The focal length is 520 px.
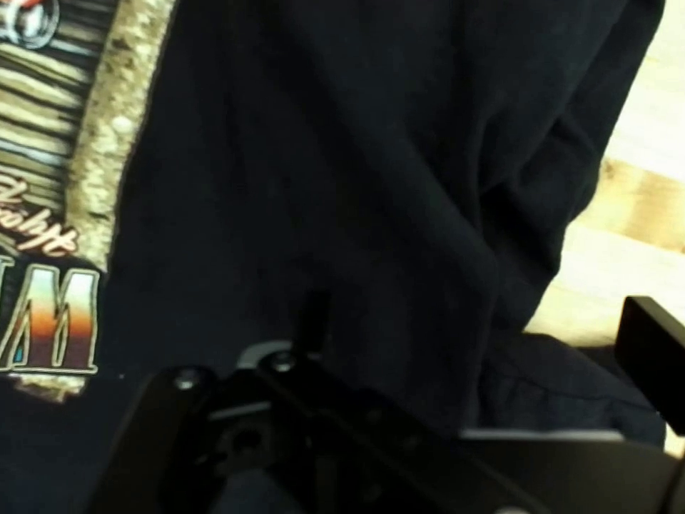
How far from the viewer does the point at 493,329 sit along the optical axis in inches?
7.16

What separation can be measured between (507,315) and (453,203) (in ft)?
0.200

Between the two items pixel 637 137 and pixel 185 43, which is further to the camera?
pixel 637 137

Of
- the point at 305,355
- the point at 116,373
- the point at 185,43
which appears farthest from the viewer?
the point at 116,373

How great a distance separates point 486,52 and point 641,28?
0.224 ft

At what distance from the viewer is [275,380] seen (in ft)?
0.355

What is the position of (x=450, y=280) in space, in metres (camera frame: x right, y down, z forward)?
(0.031, 0.007, 0.146)

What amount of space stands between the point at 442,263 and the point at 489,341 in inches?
2.06

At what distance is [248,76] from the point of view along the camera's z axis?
0.455 feet

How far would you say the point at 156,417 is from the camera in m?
0.096

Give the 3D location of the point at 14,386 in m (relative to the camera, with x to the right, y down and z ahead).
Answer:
(-0.117, 0.047, 0.198)

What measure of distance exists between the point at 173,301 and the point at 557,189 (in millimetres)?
128

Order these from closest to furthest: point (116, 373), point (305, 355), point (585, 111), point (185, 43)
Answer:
point (305, 355), point (185, 43), point (585, 111), point (116, 373)

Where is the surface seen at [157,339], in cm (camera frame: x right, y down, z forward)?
(-6.3, 2.8, 18.5)

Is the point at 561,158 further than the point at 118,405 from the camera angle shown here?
No

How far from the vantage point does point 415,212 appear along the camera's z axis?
0.455 feet

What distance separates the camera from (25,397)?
0.200 metres

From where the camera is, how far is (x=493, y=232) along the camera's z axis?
175 mm

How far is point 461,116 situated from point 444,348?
68mm

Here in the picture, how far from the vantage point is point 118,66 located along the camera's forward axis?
0.487 ft

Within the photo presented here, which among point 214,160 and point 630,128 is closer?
point 214,160

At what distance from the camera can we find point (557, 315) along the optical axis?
20.8 cm

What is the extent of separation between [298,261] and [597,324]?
133 millimetres
